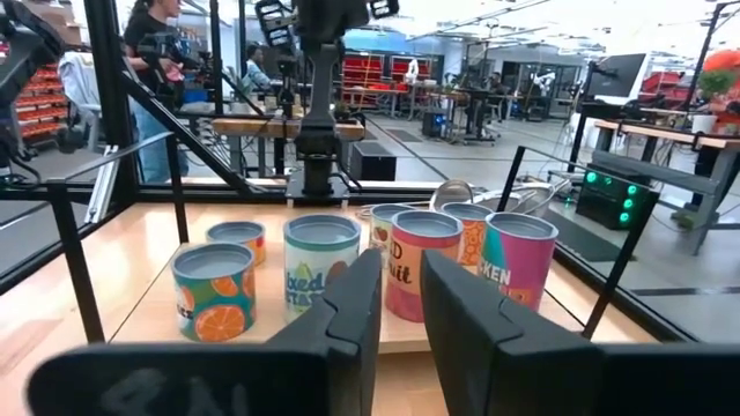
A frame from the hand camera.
the can at (520, 235) axial distance ahead of gripper (millimetres):
230
fingertips to the teal tin at (214, 266) (millimetres):
241
the can at (520, 235) left-right offset from the gripper axis (millimetres; use signs: + is right):
+132
axial distance tip to the black bar at (71, 240) (millimetres):
121
